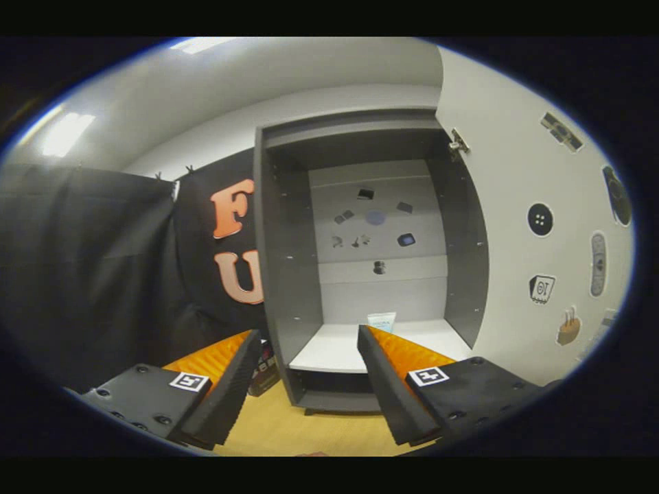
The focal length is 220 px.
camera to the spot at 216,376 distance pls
I'd estimate 2.9 inches.

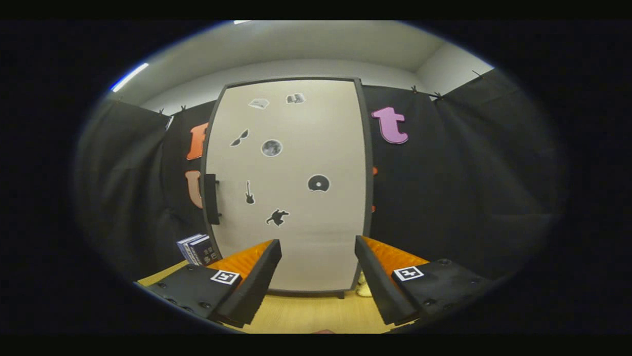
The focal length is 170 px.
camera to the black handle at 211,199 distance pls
I'd estimate 11.9 inches.

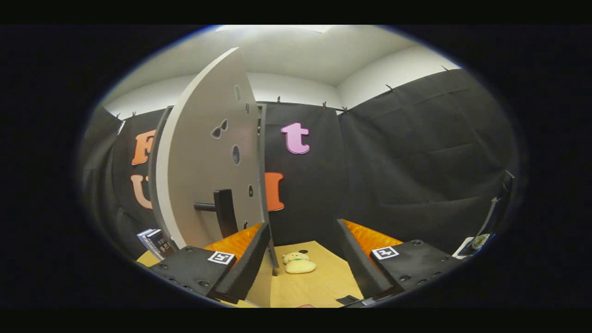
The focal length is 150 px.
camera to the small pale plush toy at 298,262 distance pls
I'd estimate 21.8 inches.

